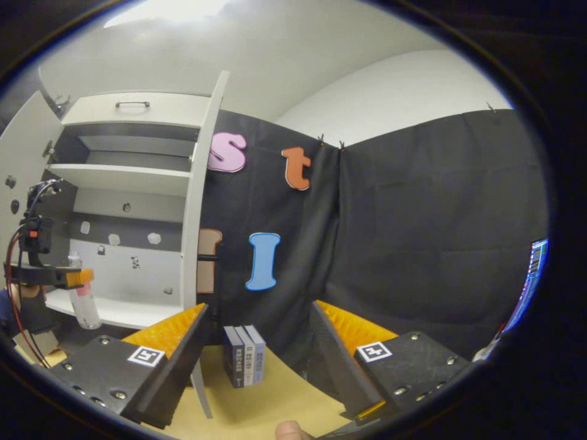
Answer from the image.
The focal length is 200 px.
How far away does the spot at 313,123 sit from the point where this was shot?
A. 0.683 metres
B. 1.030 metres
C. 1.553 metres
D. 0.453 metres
C. 1.553 metres
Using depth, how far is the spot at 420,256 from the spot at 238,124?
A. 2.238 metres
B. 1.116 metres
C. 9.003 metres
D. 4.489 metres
B. 1.116 metres
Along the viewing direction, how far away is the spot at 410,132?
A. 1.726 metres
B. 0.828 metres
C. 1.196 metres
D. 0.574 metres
B. 0.828 metres
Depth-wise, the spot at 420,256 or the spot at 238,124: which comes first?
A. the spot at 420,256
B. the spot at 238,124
A. the spot at 420,256
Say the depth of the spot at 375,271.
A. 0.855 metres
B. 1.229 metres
A. 0.855 metres
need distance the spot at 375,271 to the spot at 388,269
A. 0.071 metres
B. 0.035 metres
A. 0.071 metres
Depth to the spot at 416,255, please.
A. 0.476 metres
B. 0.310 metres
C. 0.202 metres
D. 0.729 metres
D. 0.729 metres
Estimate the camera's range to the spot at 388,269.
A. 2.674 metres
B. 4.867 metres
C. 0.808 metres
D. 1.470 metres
C. 0.808 metres
